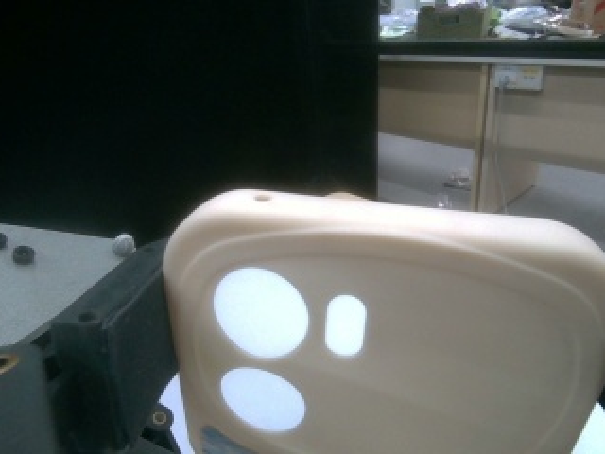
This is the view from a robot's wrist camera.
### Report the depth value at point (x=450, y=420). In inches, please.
approx. 2.9 inches

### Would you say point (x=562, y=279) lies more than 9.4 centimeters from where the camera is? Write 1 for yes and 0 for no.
0

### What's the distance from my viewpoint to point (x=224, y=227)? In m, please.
approx. 0.074 meters

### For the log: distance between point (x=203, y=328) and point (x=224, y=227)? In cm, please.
approx. 2.2 centimeters

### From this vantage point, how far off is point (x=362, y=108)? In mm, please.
approx. 1423 millimeters

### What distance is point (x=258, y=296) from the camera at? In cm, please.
approx. 7.7 centimeters

